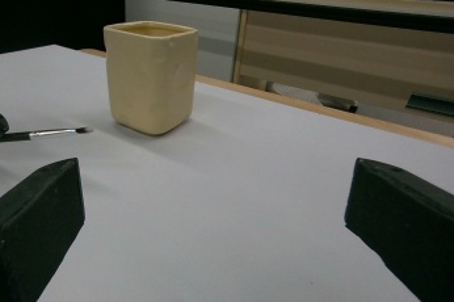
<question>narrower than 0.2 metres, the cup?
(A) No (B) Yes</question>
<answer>(B)</answer>
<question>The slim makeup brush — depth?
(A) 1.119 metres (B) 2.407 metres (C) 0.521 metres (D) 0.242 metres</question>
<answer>(D)</answer>
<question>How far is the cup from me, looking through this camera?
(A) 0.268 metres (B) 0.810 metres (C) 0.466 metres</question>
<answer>(A)</answer>
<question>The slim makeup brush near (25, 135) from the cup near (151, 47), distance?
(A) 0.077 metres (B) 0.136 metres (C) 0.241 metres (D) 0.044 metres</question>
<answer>(B)</answer>
